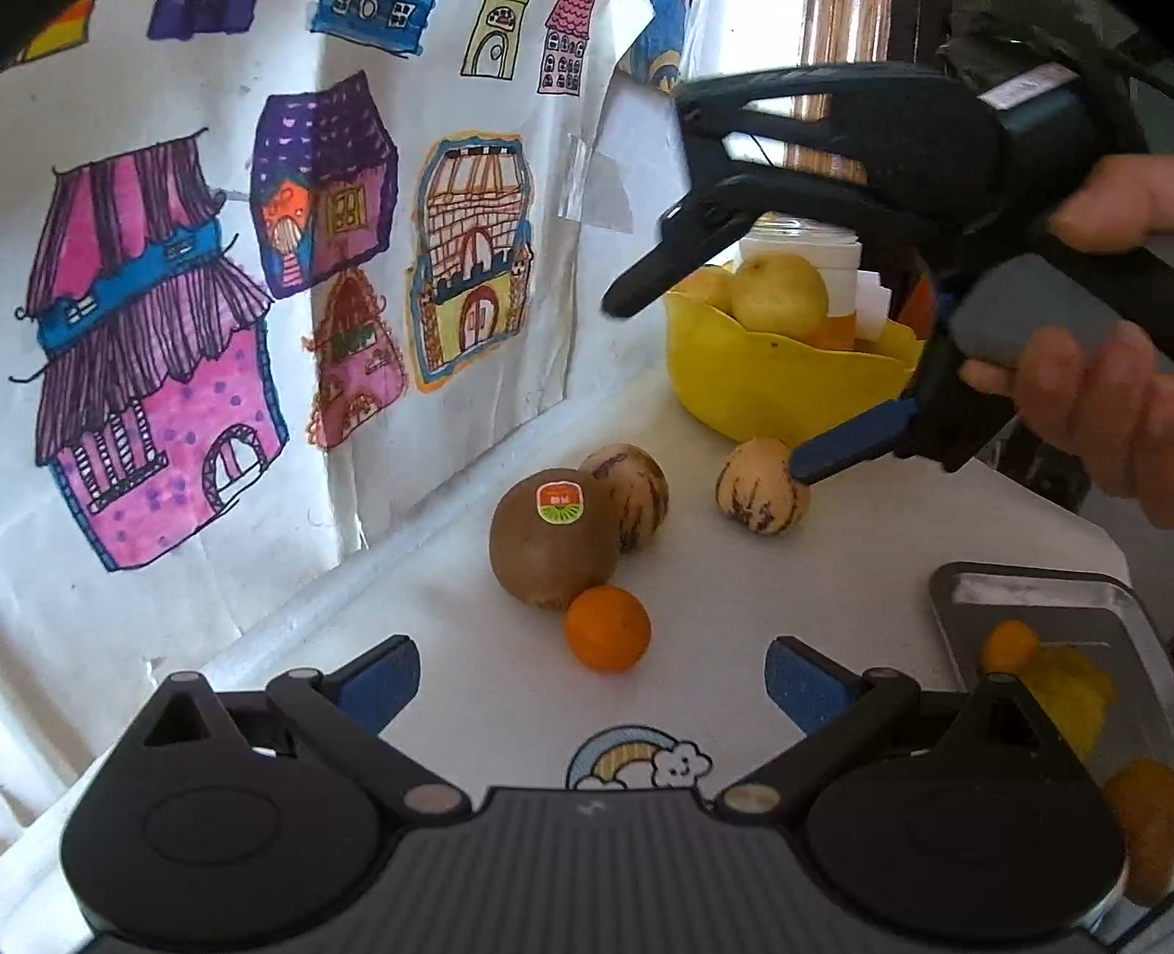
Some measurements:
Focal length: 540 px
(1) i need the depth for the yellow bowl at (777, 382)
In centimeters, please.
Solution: 29.8 cm.
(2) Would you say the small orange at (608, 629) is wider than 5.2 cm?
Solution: No
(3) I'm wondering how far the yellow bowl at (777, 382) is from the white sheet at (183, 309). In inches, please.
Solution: Around 11.4 in, point to point.
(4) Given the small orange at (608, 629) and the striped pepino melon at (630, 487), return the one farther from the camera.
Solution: The striped pepino melon sits farther back.
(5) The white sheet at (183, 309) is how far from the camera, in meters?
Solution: I'd estimate 0.106 m.
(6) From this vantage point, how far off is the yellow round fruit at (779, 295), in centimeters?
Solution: 26.0 cm from the camera.
